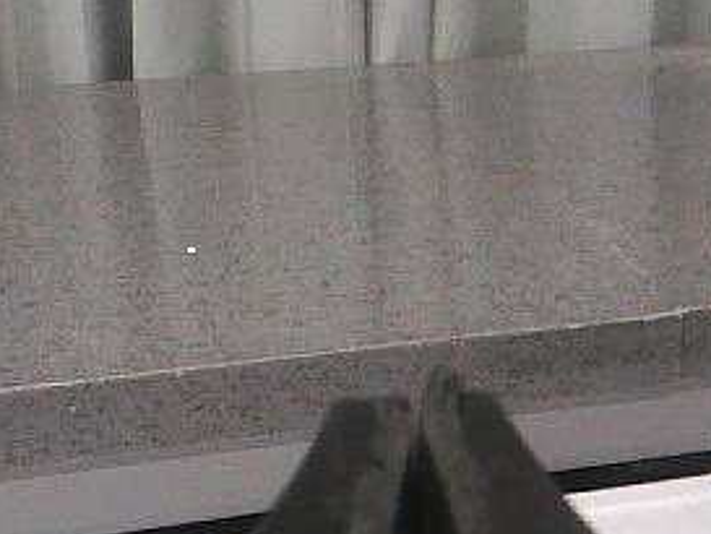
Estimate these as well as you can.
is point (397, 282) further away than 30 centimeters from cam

yes

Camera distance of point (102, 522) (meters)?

Roughly 0.618 meters.

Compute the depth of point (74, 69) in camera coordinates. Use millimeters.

It's roughly 1146 millimeters from the lens.

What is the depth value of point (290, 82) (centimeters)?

112.5 centimeters from the camera.

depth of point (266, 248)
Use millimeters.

Looks like 729 millimeters.

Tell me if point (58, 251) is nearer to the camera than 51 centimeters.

no

